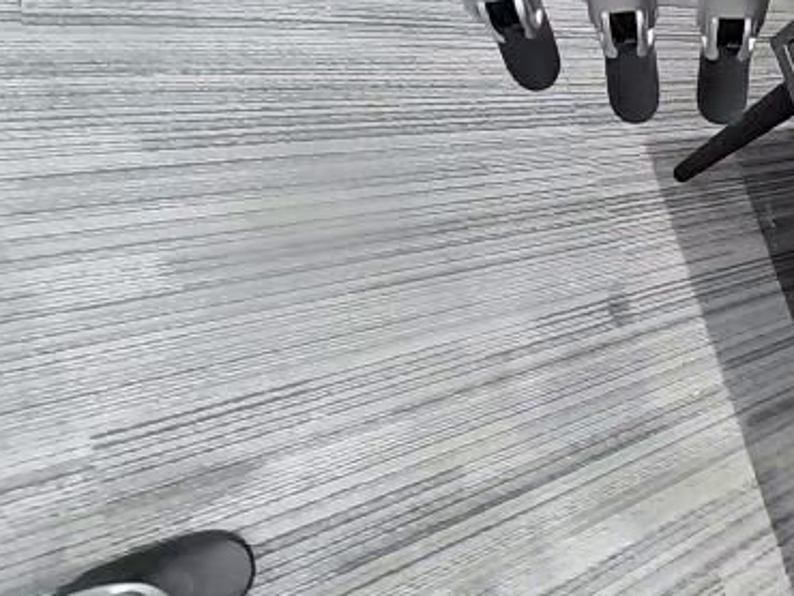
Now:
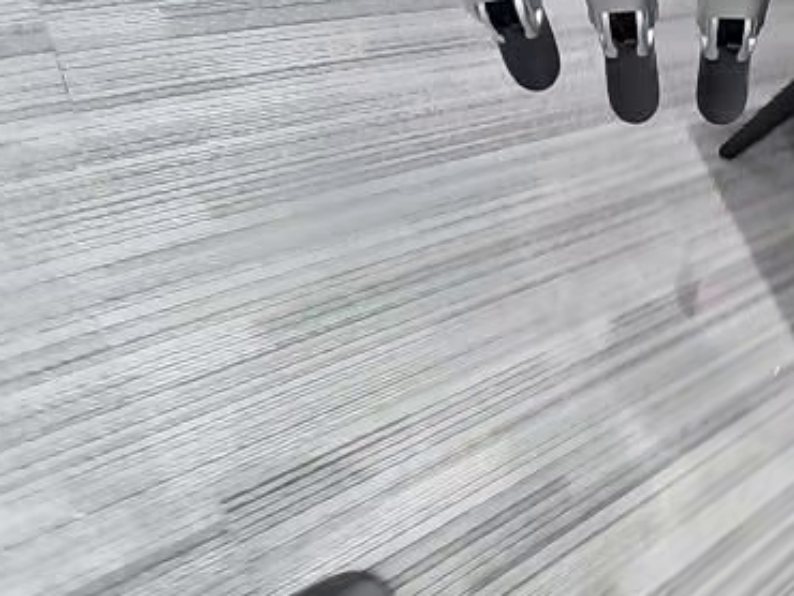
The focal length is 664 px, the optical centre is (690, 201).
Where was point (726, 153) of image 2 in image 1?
[680, 174]
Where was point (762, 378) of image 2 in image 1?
[681, 398]
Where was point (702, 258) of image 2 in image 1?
[640, 271]
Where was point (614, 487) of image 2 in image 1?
[511, 486]
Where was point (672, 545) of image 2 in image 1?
[561, 554]
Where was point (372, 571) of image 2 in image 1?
[239, 533]
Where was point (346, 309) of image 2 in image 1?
[264, 263]
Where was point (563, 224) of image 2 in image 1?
[503, 214]
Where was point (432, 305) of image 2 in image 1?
[354, 273]
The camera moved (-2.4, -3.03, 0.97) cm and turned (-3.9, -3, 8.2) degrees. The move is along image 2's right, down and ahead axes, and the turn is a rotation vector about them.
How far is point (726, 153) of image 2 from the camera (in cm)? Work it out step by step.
In image 1: (680, 174)
Lens distortion: small
With the camera's turn undone = (680, 174) rotated by (3.9, 3, -8.2) degrees = (708, 128)
Disparity in y = 128 - 153 = -25 px
Pixels from centre = 128 - 201 = -73 px
Depth = (focal length × move down - pixels from centre × move ahead) / disparity = (664 × (-3.03) - (-73) × 0.97) / (-25) = (-2011.92 - (-70.81)) / (-25) = -1941.11 / (-25) = 77.6 cm
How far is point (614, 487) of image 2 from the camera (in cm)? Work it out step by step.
In image 1: (511, 486)
Lens distortion: small
With the camera's turn undone = (511, 486) rotated by (3.9, 3, -8.2) degrees = (589, 450)
Disparity in y = 450 - 487 = -37 px
Pixels from centre = 450 - 201 = 249 px
Depth = (focal length × move down - pixels from centre × move ahead) / disparity = (664 × (-3.03) - 249 × 0.97) / (-37) = (-2011.92 - 241.53) / (-37) = -2253.45 / (-37) = 60.9 cm
